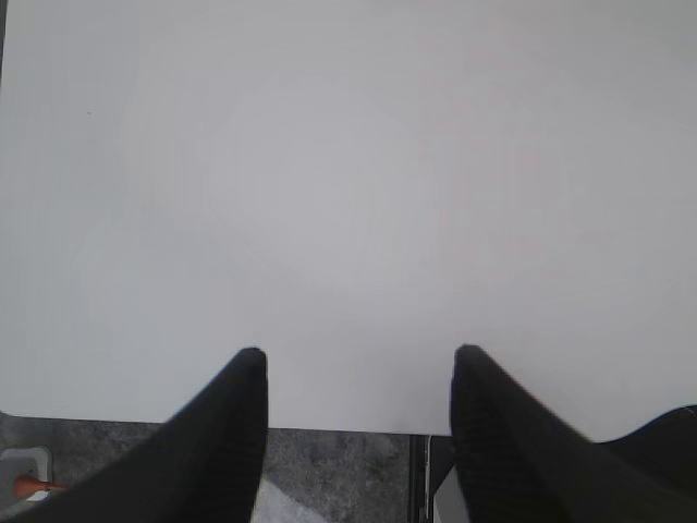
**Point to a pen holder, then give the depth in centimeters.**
No pen holder in view, so I can't say.

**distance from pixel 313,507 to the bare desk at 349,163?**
roughly 93.1 centimetres

